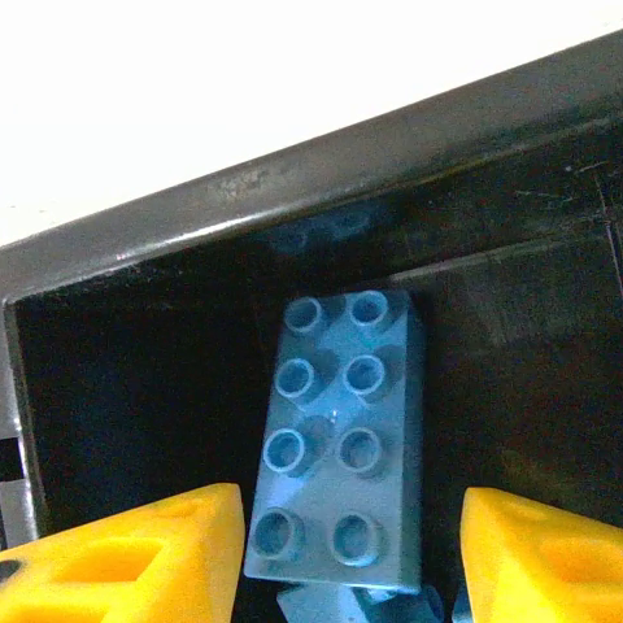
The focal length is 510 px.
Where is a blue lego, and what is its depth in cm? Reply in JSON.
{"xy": [338, 489], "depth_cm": 10.4}
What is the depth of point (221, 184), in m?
0.065
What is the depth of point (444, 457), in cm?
13.0
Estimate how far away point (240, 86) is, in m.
0.155
